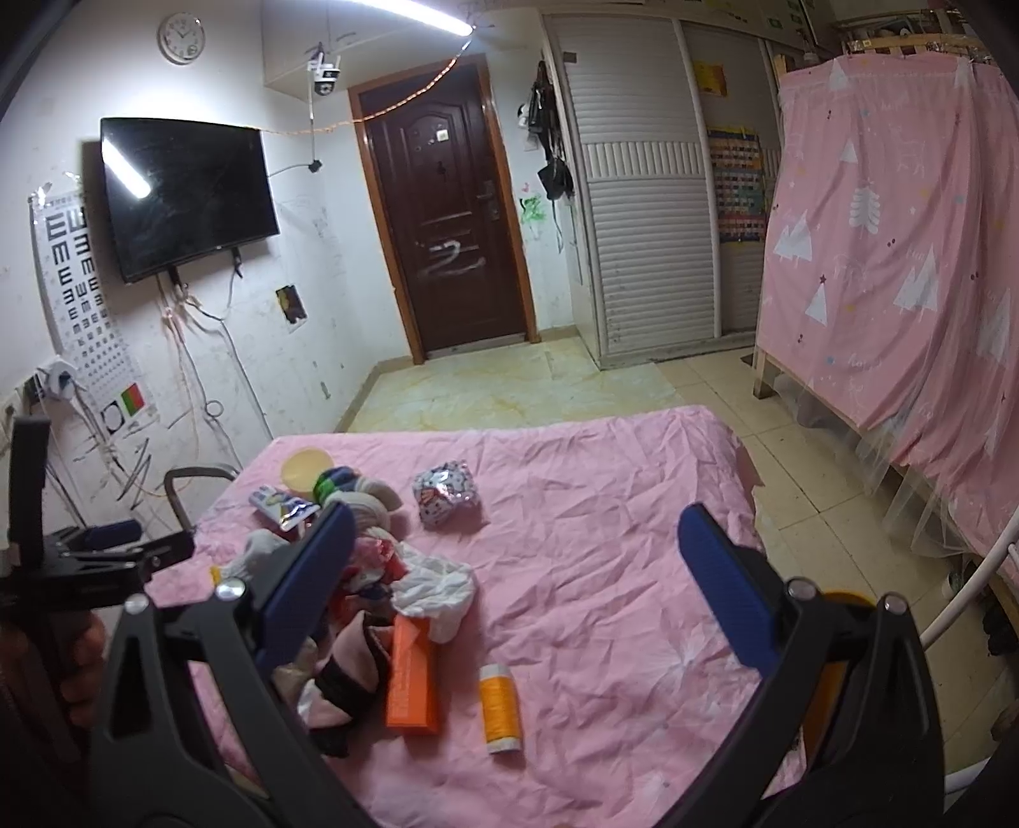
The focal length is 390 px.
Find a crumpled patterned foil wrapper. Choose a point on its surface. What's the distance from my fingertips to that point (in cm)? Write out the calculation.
Where the fingertips would meet: pixel (519, 509), depth ≈ 12.9 cm
Crumpled patterned foil wrapper: pixel (446, 493), depth ≈ 31.6 cm
Ahead = object depth − fingertip depth = 31.6 − 12.9 = 18.7 cm
Right of the fingertips ≈ -5.9 cm
Down from the fingertips ≈ 4.0 cm
Straight-line distance = √(ahead² + right² + down²) = √(18.7² + (-5.9)² + 4.0²) = 20.0 cm
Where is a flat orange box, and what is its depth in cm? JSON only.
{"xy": [412, 676], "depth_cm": 17.7}
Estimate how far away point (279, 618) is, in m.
0.061
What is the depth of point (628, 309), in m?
2.023
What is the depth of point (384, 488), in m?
0.320
